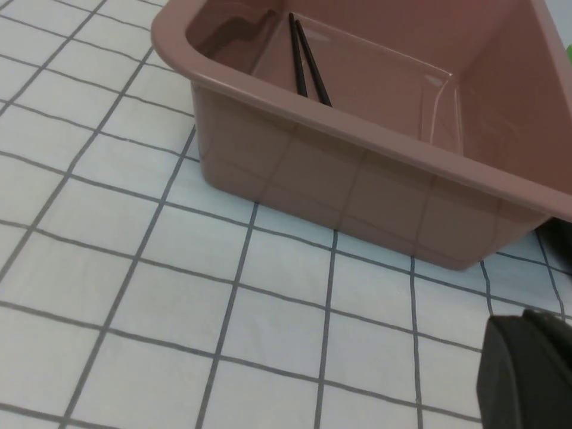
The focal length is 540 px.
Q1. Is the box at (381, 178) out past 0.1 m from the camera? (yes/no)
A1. yes

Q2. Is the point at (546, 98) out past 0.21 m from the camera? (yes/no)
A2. yes

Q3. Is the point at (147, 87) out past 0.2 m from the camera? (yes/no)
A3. yes

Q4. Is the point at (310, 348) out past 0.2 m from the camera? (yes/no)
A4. yes

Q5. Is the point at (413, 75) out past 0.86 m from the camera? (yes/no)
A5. no

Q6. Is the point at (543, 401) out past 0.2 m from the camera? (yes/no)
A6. no

